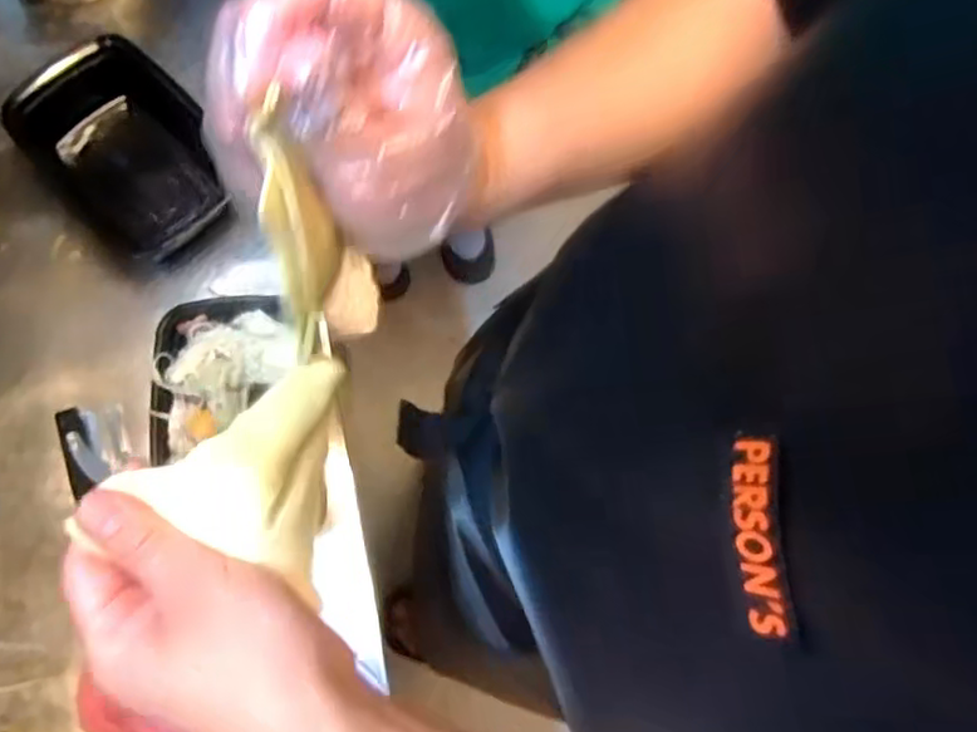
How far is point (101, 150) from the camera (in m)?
0.706
